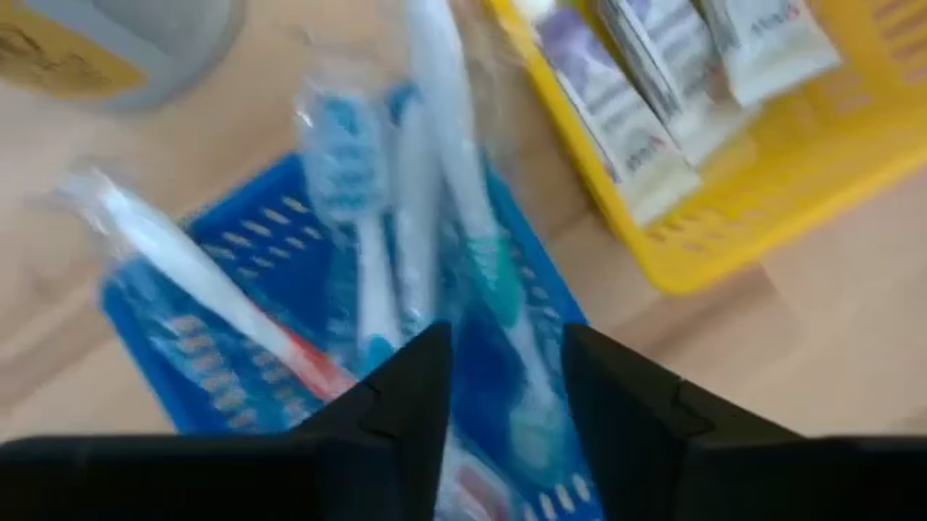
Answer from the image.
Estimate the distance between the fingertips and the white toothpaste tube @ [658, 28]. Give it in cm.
12.6 cm
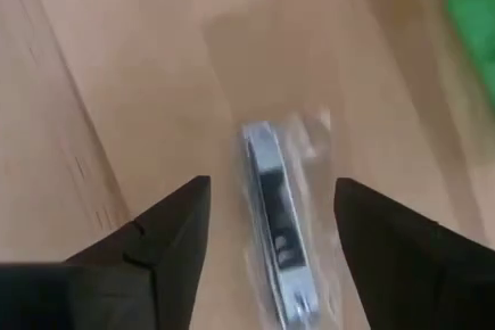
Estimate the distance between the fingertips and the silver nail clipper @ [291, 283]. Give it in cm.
4.6 cm
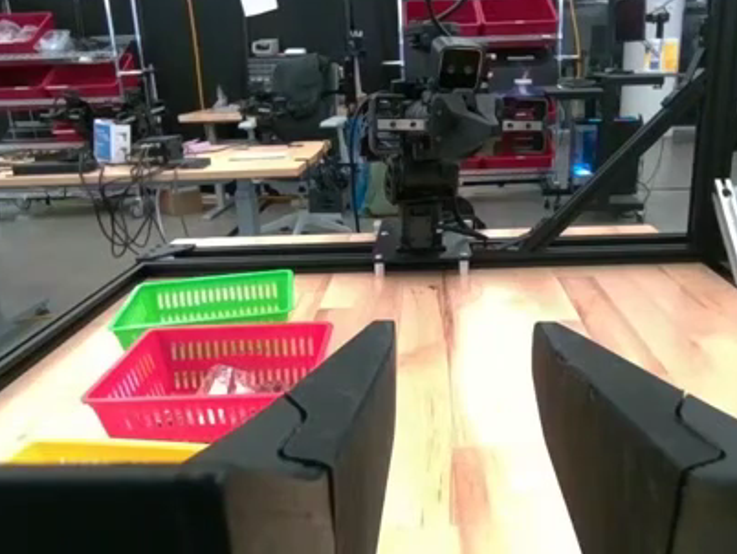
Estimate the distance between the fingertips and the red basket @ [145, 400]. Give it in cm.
33.8 cm
